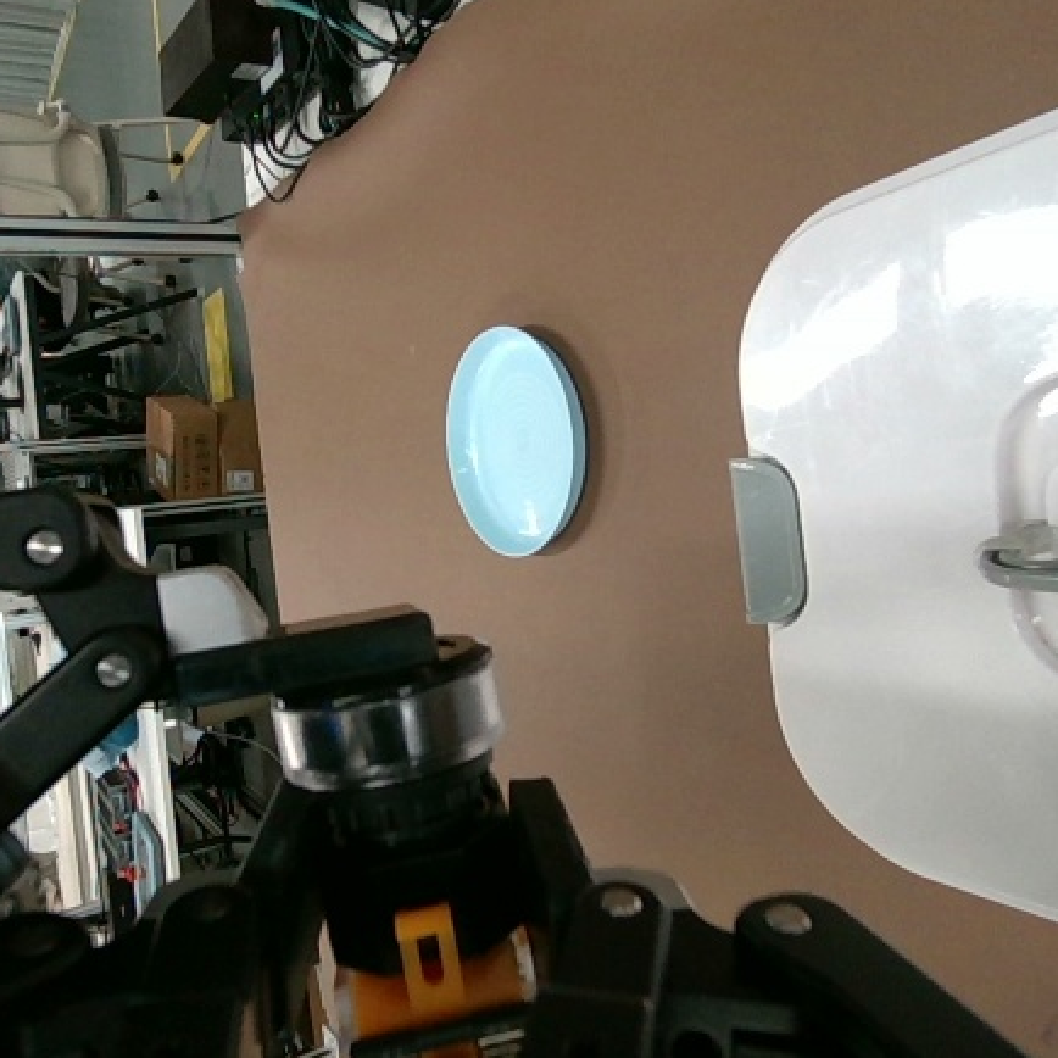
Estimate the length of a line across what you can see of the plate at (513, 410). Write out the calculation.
True span ≈ 18.5 cm
Opposite edges: (516, 330), (516, 557)
Span in the image = 557 − 330 = 227 px
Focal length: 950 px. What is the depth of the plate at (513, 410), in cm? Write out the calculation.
Distance = focal length × true span / span in the image = 950 × 18.5 / 227 = 77.4 cm
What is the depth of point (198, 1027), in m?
0.09
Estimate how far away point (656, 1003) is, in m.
0.10
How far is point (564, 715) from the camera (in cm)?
76.6
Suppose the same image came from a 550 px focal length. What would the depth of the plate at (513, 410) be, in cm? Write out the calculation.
Distance = focal length × true span / span in the image = 550 × 18.5 / 227 = 44.8 cm
